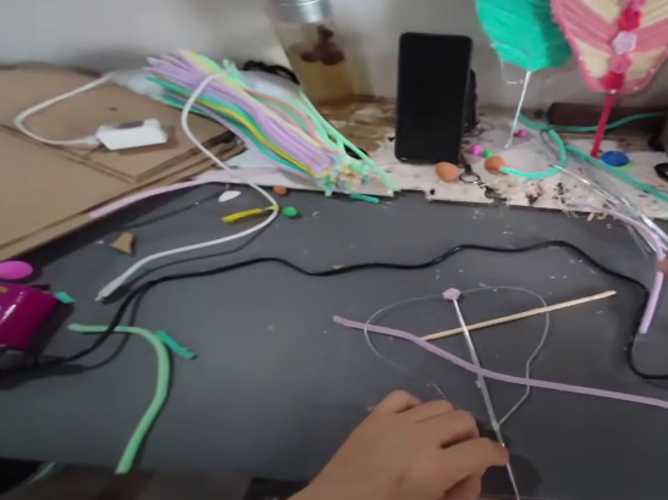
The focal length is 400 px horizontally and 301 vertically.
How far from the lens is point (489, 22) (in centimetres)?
41.4

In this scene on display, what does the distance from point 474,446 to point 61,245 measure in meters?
0.481

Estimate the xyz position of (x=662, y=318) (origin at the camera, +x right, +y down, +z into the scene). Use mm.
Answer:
(284, 78, 278)

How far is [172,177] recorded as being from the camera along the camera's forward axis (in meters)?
0.535

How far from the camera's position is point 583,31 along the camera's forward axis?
0.372 meters

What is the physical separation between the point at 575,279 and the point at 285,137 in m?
0.351

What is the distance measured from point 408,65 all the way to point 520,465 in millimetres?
514

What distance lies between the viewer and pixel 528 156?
46.0cm

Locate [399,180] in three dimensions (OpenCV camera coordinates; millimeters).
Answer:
(76, -106, 473)

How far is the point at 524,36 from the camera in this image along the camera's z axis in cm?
40.3

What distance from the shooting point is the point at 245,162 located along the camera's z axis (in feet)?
1.783

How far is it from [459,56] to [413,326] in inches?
14.99

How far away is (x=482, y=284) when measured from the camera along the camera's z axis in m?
0.353

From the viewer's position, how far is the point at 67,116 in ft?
2.065

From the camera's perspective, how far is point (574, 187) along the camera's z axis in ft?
1.331

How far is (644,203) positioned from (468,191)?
0.199 m

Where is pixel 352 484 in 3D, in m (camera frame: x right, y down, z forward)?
(0.008, 0.167, 0.208)
